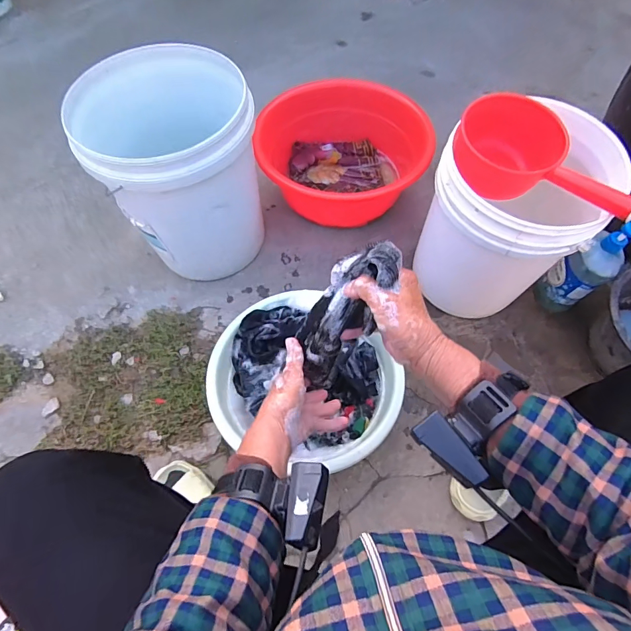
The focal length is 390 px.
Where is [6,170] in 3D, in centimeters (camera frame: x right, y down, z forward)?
(-91.1, -42.9, 115.6)

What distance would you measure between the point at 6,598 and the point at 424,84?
1579 millimetres

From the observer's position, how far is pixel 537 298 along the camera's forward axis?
3.108 feet

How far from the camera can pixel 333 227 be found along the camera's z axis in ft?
3.373

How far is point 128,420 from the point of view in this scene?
815 millimetres

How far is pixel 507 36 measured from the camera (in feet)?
4.823

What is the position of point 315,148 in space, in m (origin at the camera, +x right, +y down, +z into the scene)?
(0.001, -0.476, 1.115)

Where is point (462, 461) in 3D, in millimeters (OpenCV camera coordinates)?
(129, 128, 343)

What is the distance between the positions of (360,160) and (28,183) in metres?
0.961

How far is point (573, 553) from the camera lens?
302 millimetres

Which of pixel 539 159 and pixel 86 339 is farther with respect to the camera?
pixel 86 339

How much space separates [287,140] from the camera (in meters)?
1.062

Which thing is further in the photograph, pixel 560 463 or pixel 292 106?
pixel 292 106

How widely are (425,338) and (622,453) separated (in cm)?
16.9

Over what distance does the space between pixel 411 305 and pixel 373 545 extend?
0.208m

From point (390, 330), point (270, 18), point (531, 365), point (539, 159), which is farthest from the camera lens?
point (270, 18)

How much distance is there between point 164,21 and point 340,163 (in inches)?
37.83

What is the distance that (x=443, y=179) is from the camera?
68.5 cm

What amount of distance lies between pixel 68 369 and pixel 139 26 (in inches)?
50.99

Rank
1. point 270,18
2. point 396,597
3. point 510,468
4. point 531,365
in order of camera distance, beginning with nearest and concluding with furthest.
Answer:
point 396,597 < point 510,468 < point 531,365 < point 270,18

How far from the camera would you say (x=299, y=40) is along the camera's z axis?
1.462 meters

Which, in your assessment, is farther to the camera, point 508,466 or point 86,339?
point 86,339

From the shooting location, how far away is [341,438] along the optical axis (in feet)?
2.417
